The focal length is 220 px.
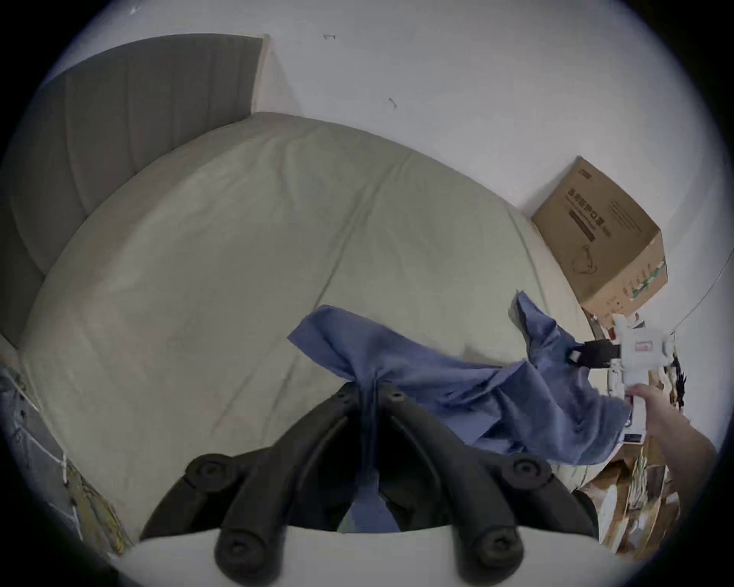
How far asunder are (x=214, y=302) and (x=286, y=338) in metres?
0.089

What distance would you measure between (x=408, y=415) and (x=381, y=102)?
3.295 ft

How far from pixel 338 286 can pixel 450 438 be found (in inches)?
8.30

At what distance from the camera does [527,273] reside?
48.0cm

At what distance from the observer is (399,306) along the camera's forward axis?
0.268 meters

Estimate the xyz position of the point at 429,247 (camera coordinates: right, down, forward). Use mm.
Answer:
(109, -82, 364)

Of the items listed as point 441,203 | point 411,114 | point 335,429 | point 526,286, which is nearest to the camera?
point 335,429

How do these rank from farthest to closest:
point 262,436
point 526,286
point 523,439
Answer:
point 526,286 > point 523,439 > point 262,436

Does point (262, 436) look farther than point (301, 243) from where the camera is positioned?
No

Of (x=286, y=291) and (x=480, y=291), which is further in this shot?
(x=480, y=291)

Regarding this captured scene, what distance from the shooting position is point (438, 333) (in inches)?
10.36

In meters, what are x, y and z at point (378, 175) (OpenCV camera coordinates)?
(0.027, -0.292, 0.482)

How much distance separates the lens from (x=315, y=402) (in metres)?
0.175

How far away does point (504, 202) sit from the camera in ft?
2.816

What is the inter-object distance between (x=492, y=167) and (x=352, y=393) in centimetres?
112.2

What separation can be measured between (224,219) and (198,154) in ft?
1.023

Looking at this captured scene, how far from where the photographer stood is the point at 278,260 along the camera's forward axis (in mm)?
246

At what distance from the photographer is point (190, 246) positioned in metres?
0.213

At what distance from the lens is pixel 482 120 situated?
0.636 m

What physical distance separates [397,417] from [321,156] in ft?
1.824

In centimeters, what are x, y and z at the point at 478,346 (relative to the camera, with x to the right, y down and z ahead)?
(15.5, 7.3, 27.4)

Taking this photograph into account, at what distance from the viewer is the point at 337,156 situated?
1.589 feet
